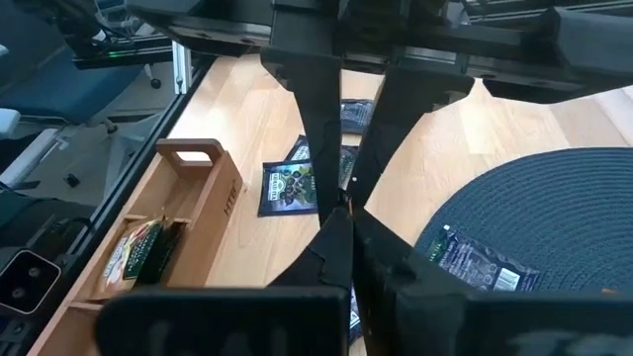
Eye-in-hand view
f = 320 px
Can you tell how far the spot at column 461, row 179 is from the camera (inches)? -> 12.2
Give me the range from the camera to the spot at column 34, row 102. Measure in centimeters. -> 121.4
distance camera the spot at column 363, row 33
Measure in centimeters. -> 12.3
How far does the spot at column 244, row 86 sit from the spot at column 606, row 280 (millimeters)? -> 464
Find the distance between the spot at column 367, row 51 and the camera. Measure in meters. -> 0.128
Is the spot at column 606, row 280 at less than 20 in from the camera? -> Yep
